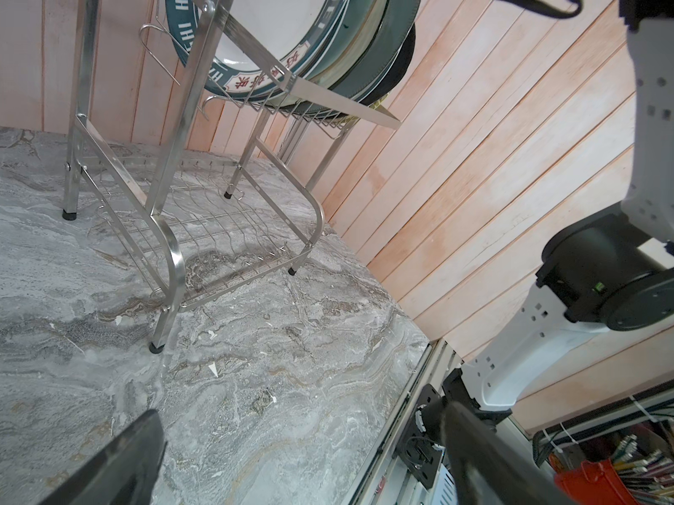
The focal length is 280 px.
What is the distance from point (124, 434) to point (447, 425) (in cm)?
9.9

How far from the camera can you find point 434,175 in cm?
76.7

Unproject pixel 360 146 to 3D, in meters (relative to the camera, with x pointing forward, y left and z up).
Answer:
(0.849, -0.062, 0.289)

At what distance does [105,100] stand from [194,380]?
507 millimetres

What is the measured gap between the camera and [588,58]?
0.612 m

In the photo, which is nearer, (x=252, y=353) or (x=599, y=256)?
(x=599, y=256)

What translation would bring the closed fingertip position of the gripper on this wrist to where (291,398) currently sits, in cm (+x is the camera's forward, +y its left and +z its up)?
(30.0, 5.5, -14.2)

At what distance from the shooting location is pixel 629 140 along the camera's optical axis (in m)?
0.606

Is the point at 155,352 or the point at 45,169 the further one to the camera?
the point at 45,169

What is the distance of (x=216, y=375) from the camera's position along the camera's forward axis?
34.5 centimetres

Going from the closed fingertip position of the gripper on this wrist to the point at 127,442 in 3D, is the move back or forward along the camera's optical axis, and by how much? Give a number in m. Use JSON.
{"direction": "back", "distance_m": 0.023}

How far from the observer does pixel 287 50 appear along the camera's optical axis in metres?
0.233

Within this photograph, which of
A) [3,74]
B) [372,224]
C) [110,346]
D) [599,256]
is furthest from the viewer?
[372,224]

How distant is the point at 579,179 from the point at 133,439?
0.811 metres

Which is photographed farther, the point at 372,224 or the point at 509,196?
the point at 372,224

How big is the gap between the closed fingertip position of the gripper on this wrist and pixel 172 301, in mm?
238

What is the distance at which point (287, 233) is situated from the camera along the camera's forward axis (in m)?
0.667

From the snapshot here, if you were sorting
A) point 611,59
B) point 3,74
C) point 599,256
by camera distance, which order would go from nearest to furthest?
point 599,256
point 3,74
point 611,59

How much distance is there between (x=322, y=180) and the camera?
921mm

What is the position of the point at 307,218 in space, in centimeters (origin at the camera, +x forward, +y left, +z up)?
(78.3, 8.7, 8.7)

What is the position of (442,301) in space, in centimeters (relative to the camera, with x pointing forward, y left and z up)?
(80.1, -27.7, -12.6)

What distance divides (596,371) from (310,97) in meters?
0.801

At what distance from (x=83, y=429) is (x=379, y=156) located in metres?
0.800

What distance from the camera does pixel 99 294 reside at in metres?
0.320

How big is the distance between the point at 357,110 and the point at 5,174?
48.2 centimetres

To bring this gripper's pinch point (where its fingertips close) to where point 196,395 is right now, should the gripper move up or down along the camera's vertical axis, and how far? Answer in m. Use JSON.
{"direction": "down", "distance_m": 0.107}

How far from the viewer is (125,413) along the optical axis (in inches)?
10.42
